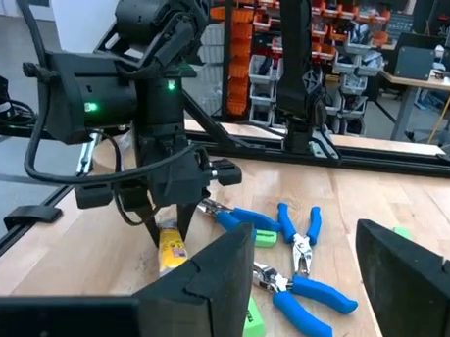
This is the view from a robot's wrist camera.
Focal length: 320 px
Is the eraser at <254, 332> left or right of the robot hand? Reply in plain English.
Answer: The eraser at <254, 332> is positioned to the gripper's left.
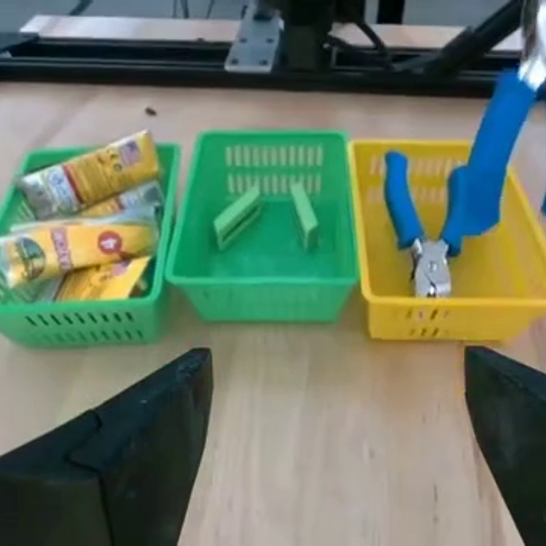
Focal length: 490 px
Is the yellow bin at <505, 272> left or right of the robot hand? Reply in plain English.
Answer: The yellow bin at <505, 272> is positioned to the gripper's right.
